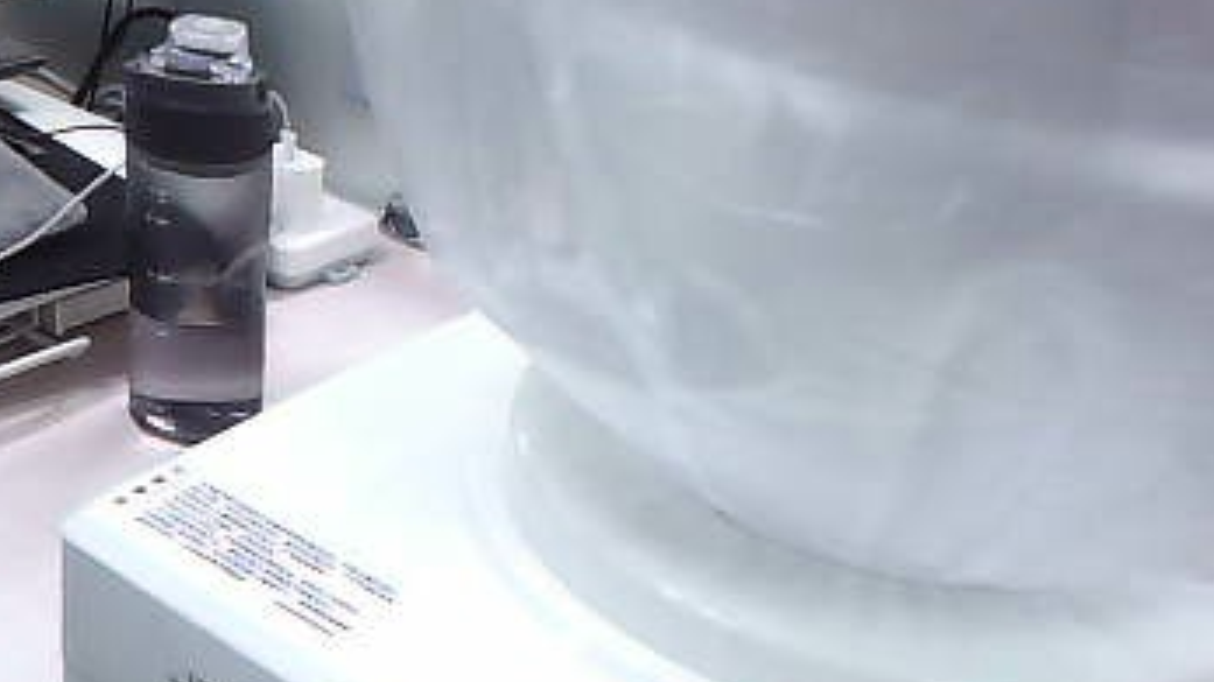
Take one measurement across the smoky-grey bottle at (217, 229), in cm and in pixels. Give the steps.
Actual size ≈ 7.0 cm
Edges: (127, 229), (271, 229)
Size in the image = 271 - 127 = 144 px
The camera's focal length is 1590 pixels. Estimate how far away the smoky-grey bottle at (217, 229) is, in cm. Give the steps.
Distance = focal length * actual size / size in the image = 1590 * 7.0 / 144 = 77.3 cm
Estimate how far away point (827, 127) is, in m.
0.253
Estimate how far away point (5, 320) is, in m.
0.834
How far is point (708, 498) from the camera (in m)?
0.349
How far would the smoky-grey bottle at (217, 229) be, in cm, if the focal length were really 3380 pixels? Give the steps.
Distance = focal length * actual size / size in the image = 3380 * 7.0 / 144 = 164.3 cm
